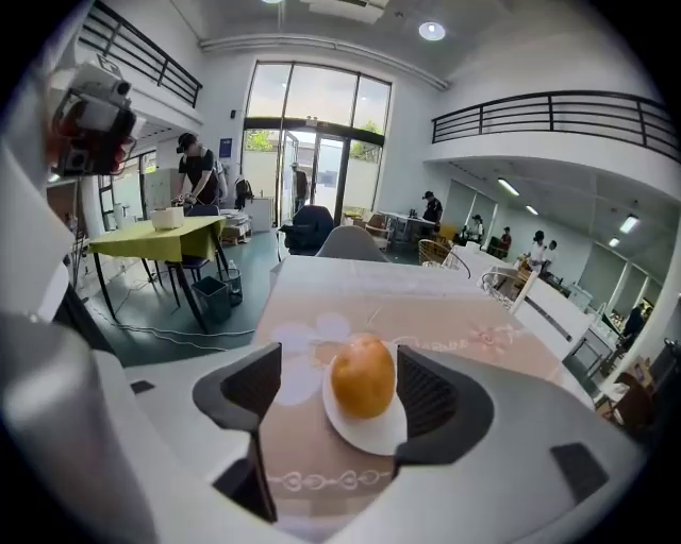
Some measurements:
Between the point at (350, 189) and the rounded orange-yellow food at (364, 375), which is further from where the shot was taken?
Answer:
point at (350, 189)
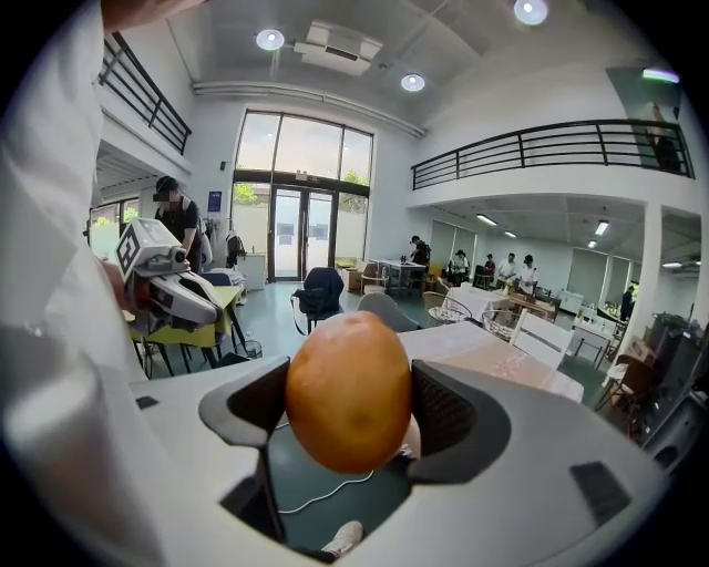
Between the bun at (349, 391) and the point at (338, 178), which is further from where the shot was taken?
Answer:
point at (338, 178)
